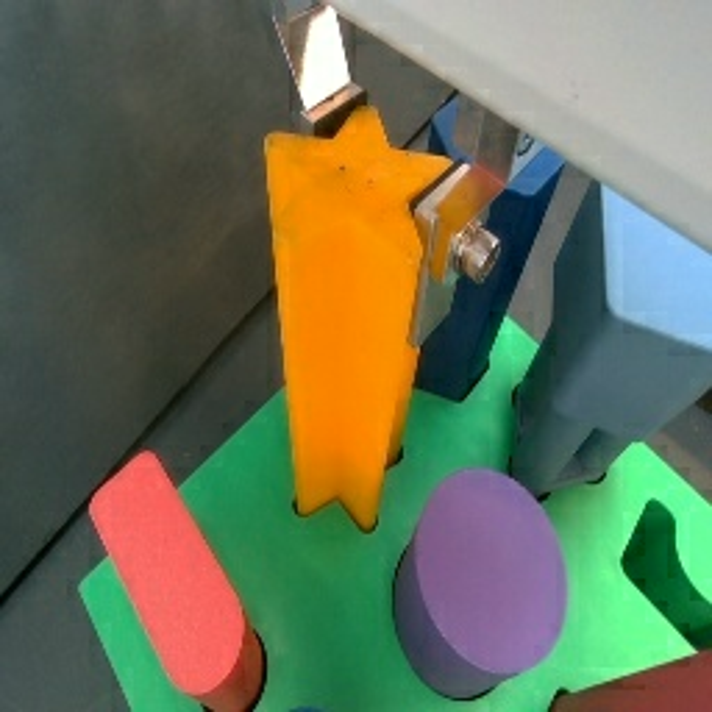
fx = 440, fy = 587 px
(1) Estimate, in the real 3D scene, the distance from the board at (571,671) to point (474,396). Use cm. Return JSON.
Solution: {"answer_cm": 9.3}
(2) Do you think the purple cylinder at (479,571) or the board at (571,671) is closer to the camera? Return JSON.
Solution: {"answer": "purple cylinder"}
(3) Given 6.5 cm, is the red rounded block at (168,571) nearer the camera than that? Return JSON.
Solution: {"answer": false}
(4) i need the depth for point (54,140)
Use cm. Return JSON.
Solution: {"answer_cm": 22.6}
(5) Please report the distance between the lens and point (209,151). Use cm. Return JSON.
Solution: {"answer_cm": 28.1}
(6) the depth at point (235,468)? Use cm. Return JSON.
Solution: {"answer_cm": 20.1}
